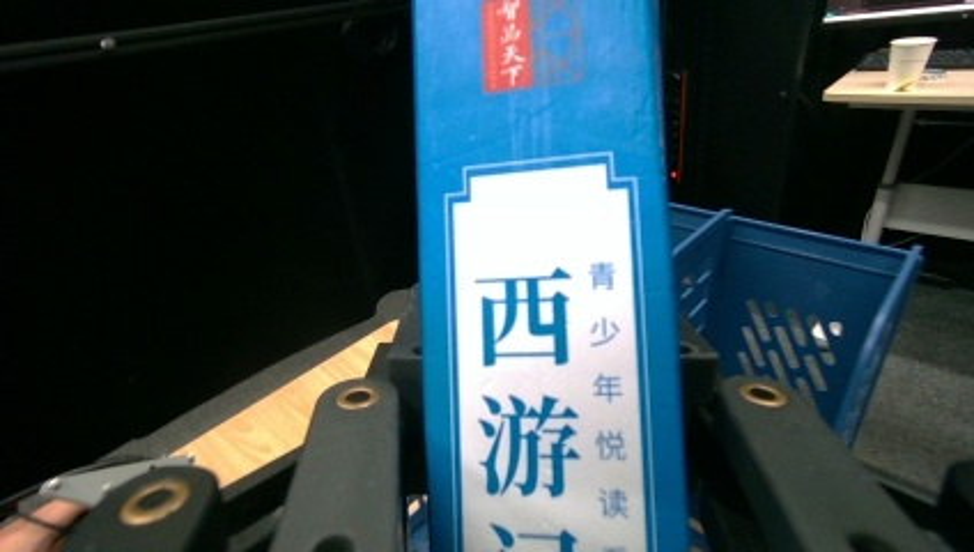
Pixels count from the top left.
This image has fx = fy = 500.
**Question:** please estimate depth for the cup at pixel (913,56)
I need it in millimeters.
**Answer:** around 1079 mm

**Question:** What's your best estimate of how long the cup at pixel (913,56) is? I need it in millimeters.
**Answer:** around 108 mm

